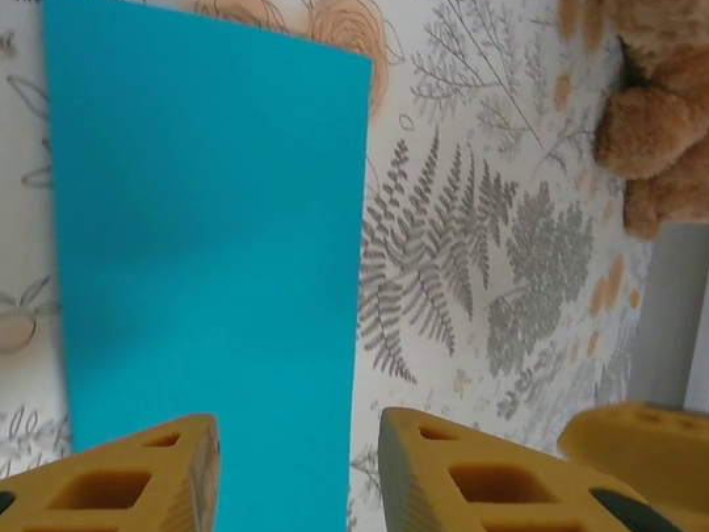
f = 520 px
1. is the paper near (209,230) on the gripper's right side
nope
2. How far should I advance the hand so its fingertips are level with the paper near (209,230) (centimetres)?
4.6 cm
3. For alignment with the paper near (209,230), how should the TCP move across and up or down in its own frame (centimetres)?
left by 2.2 cm, up by 2.0 cm
